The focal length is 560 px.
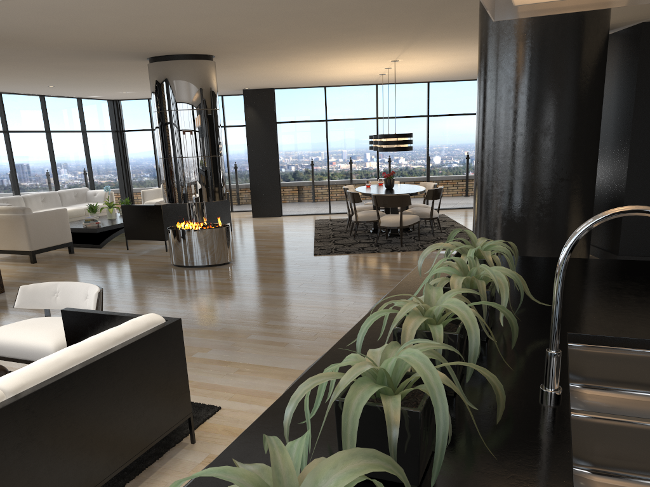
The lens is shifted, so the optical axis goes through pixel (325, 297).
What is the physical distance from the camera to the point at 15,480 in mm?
2105

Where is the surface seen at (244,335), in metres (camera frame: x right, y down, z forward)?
(-0.72, 0.34, 4.96)

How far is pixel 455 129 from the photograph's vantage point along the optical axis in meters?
12.2

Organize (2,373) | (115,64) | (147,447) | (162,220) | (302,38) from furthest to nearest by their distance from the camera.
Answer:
(162,220), (115,64), (302,38), (2,373), (147,447)

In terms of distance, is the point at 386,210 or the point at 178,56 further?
the point at 386,210

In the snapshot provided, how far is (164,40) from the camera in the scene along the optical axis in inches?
237

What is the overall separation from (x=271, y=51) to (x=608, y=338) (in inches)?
258

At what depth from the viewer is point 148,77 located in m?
9.21

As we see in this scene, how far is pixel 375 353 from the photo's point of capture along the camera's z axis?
105 cm

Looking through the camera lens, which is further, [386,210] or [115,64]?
[386,210]

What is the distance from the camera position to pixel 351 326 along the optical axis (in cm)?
507

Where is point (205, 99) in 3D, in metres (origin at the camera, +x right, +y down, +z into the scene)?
(-1.54, -2.55, 7.20)

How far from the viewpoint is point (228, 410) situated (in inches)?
140

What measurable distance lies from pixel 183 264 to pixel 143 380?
17.1 feet

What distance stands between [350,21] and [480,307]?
15.6 ft

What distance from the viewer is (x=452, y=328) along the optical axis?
4.36 feet

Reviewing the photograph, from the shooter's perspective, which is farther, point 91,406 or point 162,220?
point 162,220

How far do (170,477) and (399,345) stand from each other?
2.20 meters

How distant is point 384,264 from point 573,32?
4.41 meters

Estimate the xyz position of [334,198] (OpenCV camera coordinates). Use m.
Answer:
(0.22, -2.23, 12.62)

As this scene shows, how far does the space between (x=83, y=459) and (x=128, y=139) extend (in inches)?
490

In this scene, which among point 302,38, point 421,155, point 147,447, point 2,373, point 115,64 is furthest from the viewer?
point 421,155

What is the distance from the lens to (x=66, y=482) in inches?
91.9
